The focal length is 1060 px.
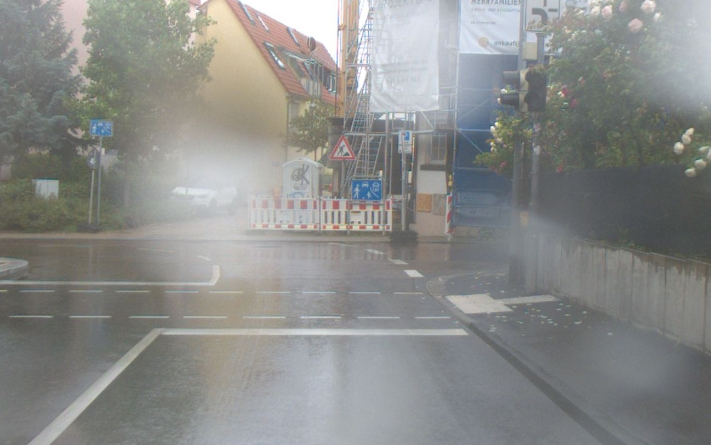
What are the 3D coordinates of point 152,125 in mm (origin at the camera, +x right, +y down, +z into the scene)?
(-6693, -3029, 34675)

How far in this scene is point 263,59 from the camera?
57177mm

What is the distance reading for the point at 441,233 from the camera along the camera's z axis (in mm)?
31638

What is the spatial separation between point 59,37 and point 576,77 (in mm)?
27398

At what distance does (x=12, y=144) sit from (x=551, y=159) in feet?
76.9

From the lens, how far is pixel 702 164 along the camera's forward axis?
9.28m

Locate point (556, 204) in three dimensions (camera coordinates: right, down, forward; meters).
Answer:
(2.84, -0.24, 15.03)

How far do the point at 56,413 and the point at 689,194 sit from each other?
5.95 m

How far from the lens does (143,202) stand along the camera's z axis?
3900 centimetres

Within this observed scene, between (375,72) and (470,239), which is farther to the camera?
(375,72)

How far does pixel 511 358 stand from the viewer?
9.82 metres

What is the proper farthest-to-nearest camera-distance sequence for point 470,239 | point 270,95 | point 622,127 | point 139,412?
point 270,95 → point 470,239 → point 622,127 → point 139,412

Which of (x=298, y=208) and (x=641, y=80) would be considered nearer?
(x=641, y=80)

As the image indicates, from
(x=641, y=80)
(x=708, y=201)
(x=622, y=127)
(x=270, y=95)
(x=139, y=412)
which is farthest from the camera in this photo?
(x=270, y=95)

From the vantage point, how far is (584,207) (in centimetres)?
1350

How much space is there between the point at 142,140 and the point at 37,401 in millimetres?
27254

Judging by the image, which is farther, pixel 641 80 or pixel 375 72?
pixel 375 72

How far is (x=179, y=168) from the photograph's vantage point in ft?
154

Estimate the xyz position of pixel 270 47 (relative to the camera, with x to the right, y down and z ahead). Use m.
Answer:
(-4.76, -9.31, 58.81)

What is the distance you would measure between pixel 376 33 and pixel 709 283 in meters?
24.2

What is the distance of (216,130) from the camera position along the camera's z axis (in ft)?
190

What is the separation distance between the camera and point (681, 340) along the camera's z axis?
9.72 meters

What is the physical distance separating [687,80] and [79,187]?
27458mm
